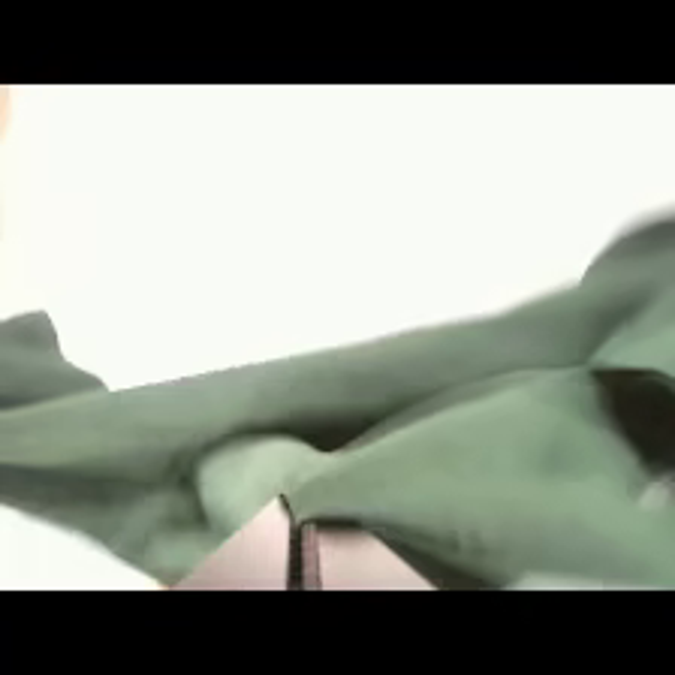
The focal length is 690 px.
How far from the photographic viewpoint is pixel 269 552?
150mm

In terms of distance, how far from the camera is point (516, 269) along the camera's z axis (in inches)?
15.18

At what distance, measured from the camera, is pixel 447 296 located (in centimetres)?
41.2

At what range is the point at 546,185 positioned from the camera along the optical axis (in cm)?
38.4

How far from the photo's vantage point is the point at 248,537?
15.5cm

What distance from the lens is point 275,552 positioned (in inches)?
5.95

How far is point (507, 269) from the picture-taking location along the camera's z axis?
389 mm

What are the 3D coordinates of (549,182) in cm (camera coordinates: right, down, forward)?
(14.2, -10.7, 38.3)

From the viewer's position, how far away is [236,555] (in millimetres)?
147

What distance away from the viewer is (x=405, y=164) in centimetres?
44.1
